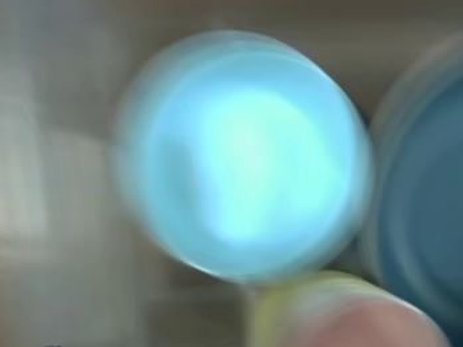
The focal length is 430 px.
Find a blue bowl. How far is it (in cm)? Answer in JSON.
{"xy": [242, 155], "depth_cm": 26.2}
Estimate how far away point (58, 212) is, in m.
0.27
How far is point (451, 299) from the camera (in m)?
0.28
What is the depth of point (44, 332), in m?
0.27
